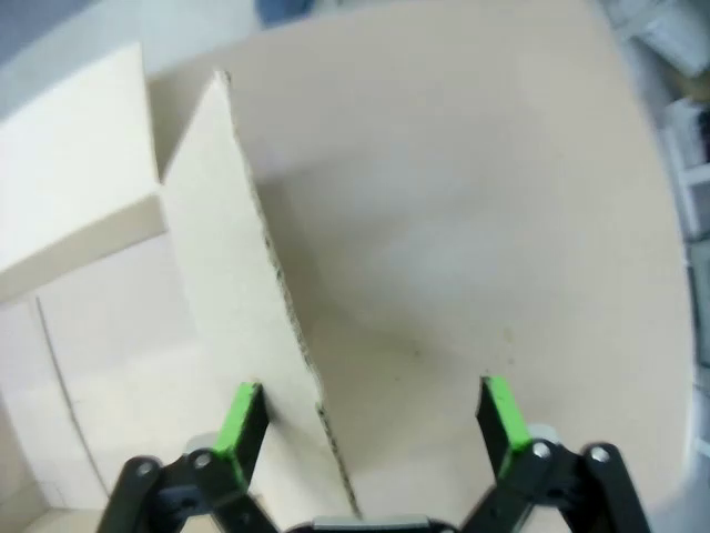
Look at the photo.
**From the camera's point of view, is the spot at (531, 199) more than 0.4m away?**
No

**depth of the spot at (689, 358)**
0.321m

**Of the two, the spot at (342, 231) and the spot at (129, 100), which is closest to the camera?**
The spot at (129, 100)

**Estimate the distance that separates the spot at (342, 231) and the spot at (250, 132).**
0.112m

